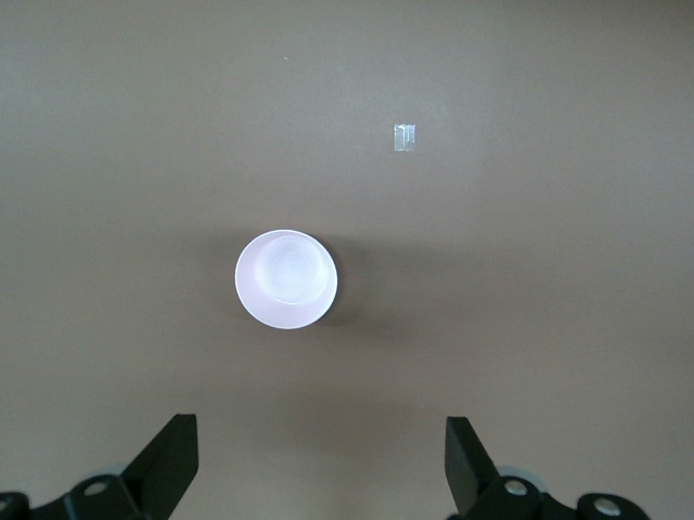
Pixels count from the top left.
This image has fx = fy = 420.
Q: how far to the white bowl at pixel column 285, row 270 from gripper tips in each direction
A: left: 72 mm, up: 23 mm, forward: 373 mm
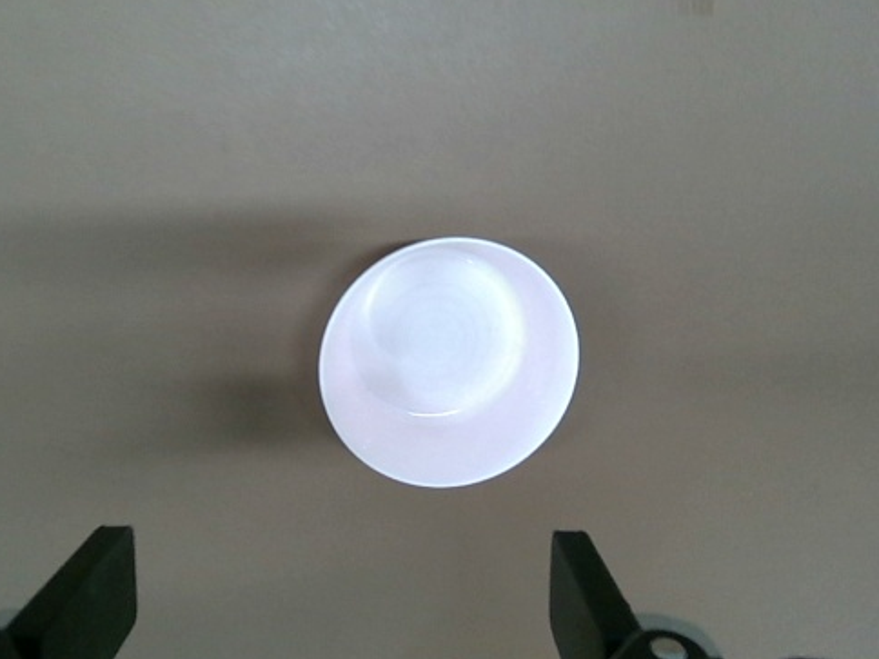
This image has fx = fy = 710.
Q: how far to the white bowl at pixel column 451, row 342 from gripper tips in each direction
A: right: 41 mm, up: 10 mm, forward: 204 mm
